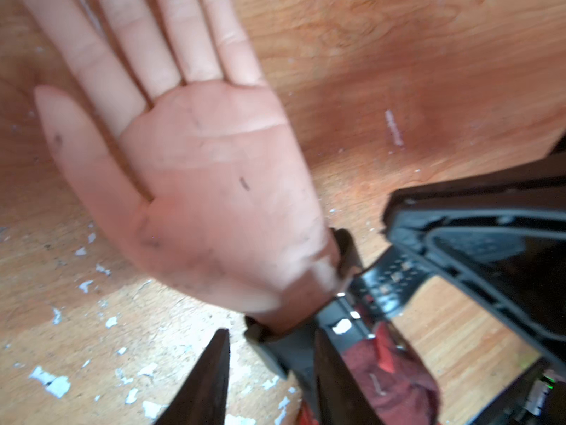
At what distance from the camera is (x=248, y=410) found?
16.4 centimetres

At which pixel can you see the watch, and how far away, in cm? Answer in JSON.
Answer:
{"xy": [283, 349], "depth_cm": 10.6}

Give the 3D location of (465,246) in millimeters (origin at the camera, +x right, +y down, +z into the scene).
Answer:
(69, 12, 94)

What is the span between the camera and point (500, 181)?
0.09 meters

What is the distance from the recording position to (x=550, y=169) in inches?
3.36

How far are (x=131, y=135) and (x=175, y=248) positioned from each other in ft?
0.15

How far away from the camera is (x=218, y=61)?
0.10 metres

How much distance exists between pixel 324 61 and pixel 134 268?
6.48 inches

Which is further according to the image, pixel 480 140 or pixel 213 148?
pixel 480 140

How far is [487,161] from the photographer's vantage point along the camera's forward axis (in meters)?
0.23

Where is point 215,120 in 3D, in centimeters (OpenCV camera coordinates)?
(-2.8, -3.6, 9.7)

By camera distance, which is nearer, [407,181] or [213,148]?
[213,148]

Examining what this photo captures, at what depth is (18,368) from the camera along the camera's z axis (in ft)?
0.36

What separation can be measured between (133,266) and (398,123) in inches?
7.88

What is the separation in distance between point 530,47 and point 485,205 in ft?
0.89

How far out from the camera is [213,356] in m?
0.08

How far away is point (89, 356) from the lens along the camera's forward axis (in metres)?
0.12
